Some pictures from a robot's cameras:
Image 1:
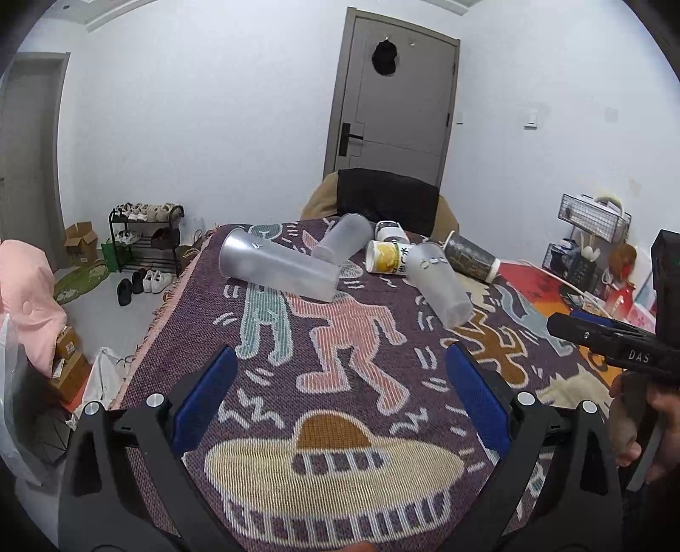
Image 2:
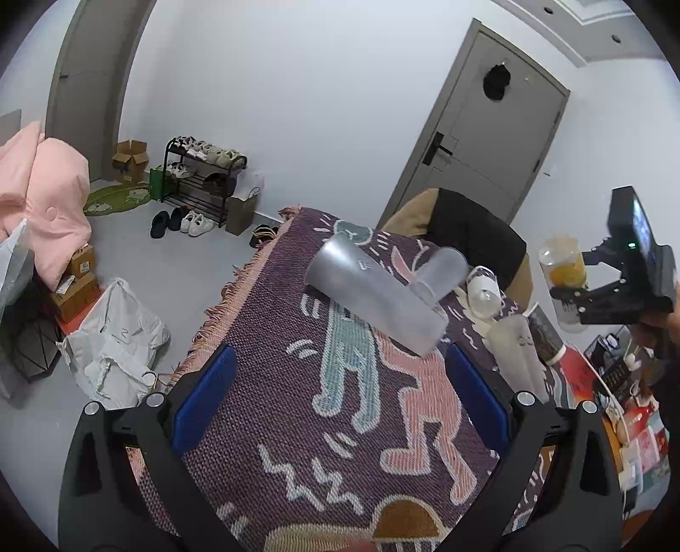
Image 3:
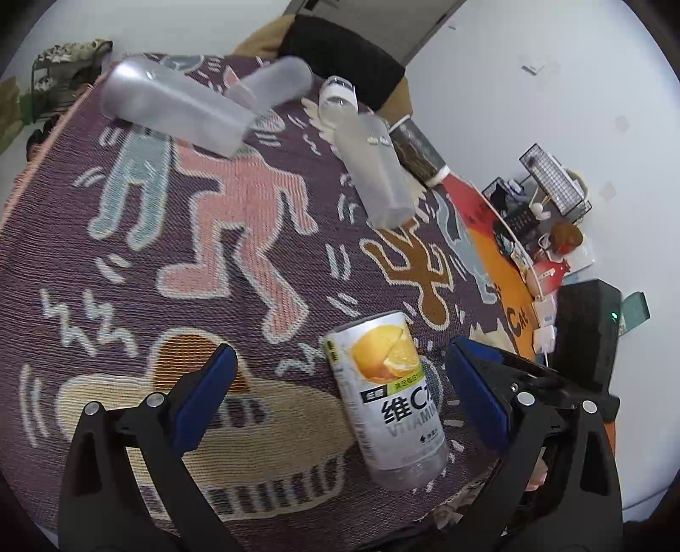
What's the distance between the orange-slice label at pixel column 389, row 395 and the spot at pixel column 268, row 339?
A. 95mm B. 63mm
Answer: A
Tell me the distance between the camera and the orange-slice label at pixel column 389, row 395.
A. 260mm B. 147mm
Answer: B
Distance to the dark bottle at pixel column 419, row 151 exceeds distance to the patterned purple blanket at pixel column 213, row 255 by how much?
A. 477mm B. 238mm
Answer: B
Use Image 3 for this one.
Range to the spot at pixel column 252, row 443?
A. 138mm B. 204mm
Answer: A
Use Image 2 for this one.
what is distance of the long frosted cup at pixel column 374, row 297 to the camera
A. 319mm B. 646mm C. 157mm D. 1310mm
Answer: A
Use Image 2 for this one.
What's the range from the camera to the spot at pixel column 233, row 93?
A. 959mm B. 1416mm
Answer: B
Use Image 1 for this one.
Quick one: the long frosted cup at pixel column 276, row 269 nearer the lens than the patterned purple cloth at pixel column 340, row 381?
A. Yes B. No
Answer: B
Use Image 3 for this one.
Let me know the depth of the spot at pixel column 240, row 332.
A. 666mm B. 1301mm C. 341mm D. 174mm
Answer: D
